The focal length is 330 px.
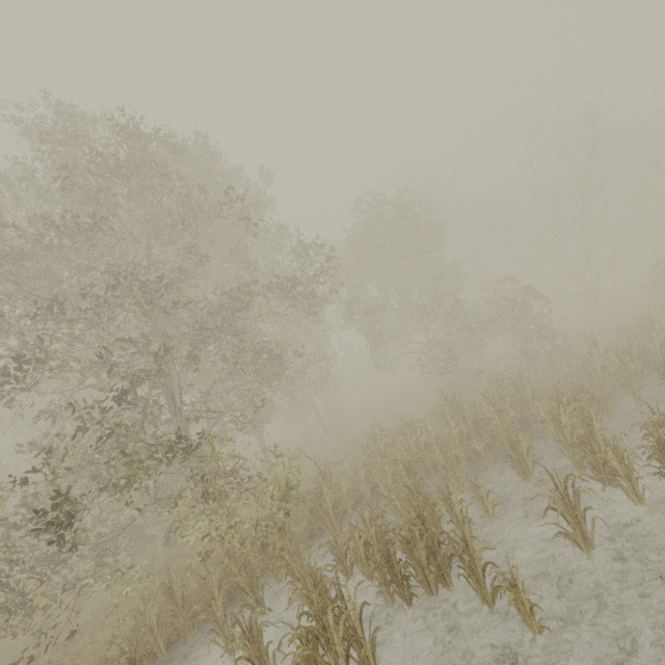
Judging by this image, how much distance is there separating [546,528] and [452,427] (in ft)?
12.4

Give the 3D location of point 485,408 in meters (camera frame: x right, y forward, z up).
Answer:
(4.98, 10.80, -2.48)

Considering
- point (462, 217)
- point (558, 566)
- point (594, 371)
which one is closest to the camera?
point (558, 566)

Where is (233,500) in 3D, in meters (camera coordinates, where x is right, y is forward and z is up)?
(-2.49, 8.35, -4.21)

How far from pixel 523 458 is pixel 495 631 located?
4.27 m

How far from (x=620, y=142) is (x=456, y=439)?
28.9m

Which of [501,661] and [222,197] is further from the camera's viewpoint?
[222,197]

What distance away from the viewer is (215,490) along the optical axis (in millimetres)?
6660

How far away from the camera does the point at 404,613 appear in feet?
21.2

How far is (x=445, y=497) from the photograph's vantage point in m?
7.04

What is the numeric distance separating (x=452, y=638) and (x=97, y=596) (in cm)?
1215

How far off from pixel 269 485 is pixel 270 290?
18.5ft

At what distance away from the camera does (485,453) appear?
32.0ft

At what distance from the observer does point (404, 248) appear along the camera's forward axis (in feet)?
55.7

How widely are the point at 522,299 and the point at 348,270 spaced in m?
9.17

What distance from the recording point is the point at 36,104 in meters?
9.45

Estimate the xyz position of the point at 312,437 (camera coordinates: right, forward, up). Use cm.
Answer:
(-119, 1956, -620)

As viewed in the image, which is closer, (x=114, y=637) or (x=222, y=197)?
(x=114, y=637)

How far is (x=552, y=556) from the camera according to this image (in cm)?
632

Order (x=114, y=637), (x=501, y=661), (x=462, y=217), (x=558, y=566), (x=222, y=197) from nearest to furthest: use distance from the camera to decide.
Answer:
1. (x=501, y=661)
2. (x=558, y=566)
3. (x=114, y=637)
4. (x=222, y=197)
5. (x=462, y=217)

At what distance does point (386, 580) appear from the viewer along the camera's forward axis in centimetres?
660

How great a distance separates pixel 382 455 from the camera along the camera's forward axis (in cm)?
1073

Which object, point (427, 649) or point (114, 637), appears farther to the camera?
point (114, 637)
